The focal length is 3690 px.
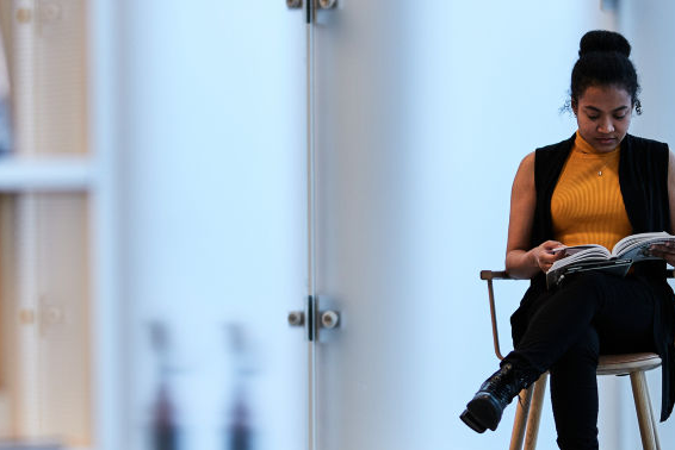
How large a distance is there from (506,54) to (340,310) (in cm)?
95

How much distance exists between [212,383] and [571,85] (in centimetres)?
225

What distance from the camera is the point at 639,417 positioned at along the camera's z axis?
878cm

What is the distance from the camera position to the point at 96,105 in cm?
456

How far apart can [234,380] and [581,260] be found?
260 cm

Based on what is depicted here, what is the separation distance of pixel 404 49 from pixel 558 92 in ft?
1.70

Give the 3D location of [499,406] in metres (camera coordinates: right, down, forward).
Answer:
(0.36, 0.41, 8.27)

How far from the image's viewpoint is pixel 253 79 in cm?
1097

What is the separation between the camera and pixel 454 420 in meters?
10.5

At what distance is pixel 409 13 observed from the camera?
1061 cm

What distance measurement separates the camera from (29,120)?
476 centimetres

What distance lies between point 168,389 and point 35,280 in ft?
21.0

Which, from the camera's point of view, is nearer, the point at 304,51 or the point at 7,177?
the point at 7,177

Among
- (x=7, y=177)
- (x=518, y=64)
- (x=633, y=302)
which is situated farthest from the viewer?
(x=518, y=64)

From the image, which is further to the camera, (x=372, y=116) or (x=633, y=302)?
(x=372, y=116)

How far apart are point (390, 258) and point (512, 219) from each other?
4.91 feet

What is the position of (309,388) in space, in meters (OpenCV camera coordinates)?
(-0.08, 0.48, 10.89)

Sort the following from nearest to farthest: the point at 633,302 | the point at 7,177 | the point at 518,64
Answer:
the point at 7,177 < the point at 633,302 < the point at 518,64

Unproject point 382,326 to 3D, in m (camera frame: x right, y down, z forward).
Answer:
(0.13, 0.30, 10.72)

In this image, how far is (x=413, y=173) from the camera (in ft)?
34.9

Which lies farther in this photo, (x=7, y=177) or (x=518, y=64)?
(x=518, y=64)

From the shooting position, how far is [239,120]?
11.0 m

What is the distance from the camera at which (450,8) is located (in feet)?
34.5
